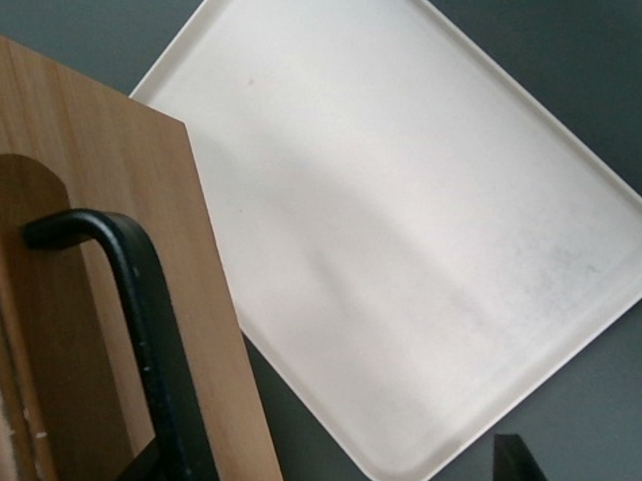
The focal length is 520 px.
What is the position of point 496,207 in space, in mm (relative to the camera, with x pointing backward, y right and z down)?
(-354, 122, -23)

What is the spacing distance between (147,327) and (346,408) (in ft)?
0.96

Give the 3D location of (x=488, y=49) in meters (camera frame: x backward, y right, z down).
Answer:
(-0.358, 0.116, -0.133)

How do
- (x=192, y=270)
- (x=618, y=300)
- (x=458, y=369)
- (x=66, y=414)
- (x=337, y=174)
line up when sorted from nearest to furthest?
(x=66, y=414)
(x=192, y=270)
(x=618, y=300)
(x=458, y=369)
(x=337, y=174)

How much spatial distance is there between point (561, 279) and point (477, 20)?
0.19m

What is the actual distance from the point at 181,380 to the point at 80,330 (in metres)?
0.04

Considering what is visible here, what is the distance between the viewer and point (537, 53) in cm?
34.6

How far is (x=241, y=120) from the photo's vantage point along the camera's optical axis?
0.43 m

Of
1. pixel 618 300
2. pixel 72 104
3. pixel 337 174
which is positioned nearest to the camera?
pixel 72 104

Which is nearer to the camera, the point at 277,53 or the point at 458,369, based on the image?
the point at 458,369

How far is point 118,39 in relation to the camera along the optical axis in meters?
0.47

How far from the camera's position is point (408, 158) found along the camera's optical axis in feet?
1.24

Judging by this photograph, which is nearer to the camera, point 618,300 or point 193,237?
point 193,237

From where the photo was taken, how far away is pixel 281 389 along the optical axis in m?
0.41

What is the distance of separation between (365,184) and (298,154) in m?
0.06

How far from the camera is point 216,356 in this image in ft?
0.71

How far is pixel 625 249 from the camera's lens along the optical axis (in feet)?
1.06

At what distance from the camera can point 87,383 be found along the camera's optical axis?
150mm

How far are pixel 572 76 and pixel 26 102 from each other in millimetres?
315

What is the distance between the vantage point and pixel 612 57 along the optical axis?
0.33 m

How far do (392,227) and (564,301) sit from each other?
0.426ft

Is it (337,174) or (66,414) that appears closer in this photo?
(66,414)

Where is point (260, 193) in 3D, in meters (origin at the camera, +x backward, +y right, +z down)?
(-0.418, -0.047, -0.036)
